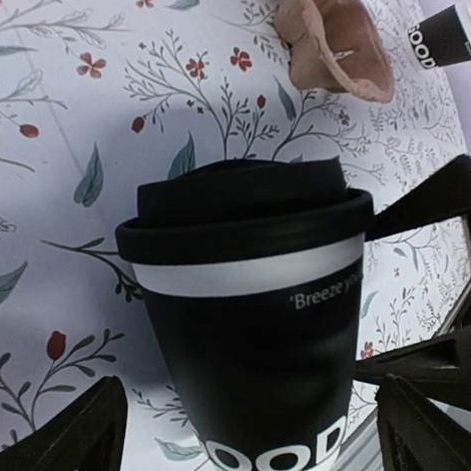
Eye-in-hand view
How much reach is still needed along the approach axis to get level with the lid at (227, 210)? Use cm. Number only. 1.7
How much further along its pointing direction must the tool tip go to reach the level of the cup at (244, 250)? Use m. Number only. 0.006
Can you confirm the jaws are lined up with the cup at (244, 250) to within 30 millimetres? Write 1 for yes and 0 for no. 0
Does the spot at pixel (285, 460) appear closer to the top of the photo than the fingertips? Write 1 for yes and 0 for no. 0
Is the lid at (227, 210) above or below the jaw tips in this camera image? above
